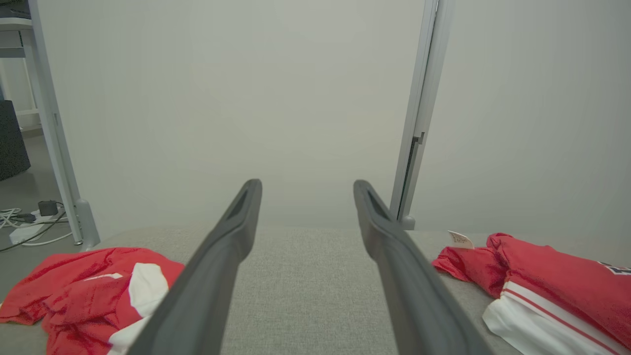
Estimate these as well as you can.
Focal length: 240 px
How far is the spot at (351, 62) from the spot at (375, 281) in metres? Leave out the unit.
0.51
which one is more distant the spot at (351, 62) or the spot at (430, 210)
spot at (430, 210)
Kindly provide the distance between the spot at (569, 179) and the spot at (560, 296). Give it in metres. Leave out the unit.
0.71
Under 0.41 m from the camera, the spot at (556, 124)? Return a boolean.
false
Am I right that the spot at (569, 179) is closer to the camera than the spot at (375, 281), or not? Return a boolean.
false
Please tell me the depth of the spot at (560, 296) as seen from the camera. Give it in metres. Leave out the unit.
0.23
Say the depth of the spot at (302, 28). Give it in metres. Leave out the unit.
0.58
